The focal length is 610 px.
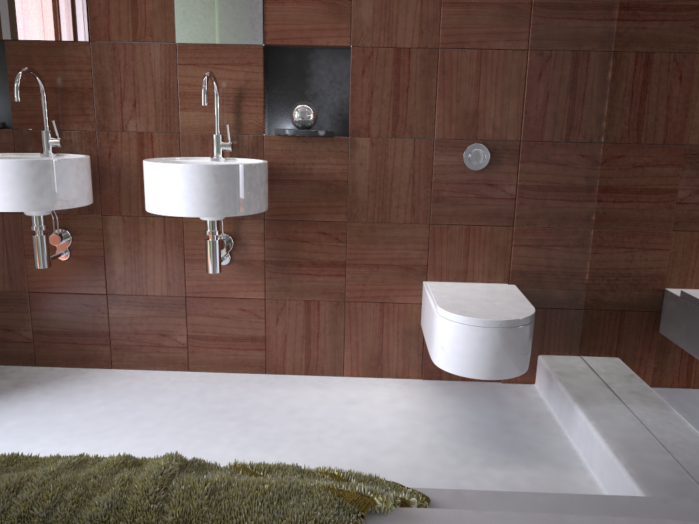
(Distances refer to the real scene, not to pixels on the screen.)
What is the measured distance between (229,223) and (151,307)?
47 cm

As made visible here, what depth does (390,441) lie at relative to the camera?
196 centimetres

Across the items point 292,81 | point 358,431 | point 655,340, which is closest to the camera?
point 655,340

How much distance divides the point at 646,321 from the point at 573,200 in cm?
59

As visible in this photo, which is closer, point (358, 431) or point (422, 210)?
point (358, 431)

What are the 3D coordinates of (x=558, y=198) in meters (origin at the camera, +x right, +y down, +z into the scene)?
(0.78, -0.24, 2.26)

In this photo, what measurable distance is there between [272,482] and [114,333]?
1.81 m

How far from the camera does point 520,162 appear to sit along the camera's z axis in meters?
2.23

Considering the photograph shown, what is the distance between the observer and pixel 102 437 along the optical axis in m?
1.95

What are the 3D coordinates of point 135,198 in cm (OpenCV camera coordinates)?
(-82, -24, 232)

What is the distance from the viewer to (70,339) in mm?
2453

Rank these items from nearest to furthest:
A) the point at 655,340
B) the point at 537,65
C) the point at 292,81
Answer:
the point at 655,340 < the point at 537,65 < the point at 292,81

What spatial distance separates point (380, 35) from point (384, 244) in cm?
76

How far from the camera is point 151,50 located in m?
2.20

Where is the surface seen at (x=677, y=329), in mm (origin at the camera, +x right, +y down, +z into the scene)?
(893, 183, 1649)

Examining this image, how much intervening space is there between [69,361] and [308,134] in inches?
53.5

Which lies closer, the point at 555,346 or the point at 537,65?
the point at 537,65

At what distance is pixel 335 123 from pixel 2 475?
1.77m

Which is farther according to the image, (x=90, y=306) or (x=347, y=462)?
(x=90, y=306)

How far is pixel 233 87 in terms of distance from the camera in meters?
2.22

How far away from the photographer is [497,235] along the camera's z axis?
7.55 feet

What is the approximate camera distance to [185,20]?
2167mm

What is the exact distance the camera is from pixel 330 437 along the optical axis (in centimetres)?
198
